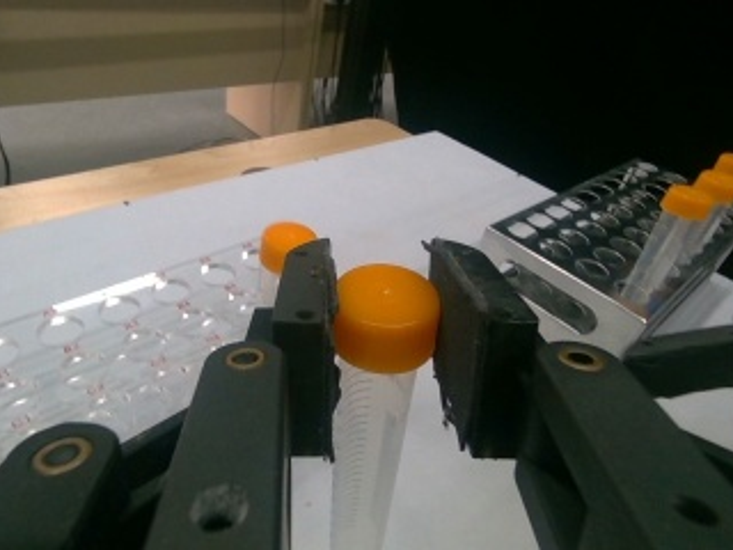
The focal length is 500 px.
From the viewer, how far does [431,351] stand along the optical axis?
0.333ft

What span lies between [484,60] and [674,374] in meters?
1.22

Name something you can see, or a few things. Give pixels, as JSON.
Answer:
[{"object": "clear tube", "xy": [372, 441]}]

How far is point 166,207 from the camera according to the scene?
395 millimetres

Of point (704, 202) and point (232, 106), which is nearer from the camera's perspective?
point (704, 202)

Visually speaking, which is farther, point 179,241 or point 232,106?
point 232,106

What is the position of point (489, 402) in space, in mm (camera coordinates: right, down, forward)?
(20, 21, 83)

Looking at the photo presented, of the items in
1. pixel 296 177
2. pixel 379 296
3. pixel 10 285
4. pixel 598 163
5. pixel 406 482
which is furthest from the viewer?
pixel 598 163

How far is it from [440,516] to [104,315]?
0.18m

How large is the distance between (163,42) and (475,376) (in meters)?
1.64

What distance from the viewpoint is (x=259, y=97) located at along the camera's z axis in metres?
2.04

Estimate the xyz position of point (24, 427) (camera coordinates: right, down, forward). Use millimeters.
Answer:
(-112, 50, 154)

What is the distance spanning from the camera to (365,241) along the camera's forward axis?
411mm

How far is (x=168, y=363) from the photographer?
18.7 cm

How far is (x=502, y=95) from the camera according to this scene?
1238 mm

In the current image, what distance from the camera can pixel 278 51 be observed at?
1.68m

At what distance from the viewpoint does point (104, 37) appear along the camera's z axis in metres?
1.31

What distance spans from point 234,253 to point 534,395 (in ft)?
0.66
